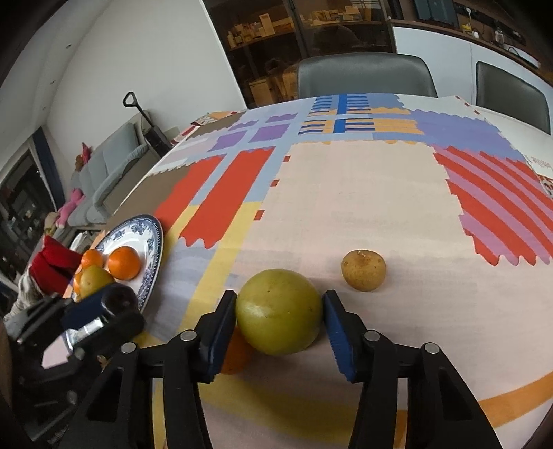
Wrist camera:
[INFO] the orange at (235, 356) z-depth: 99 mm
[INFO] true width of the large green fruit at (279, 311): 44 mm
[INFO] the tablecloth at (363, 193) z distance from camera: 181 mm
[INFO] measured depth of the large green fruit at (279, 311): 93 mm
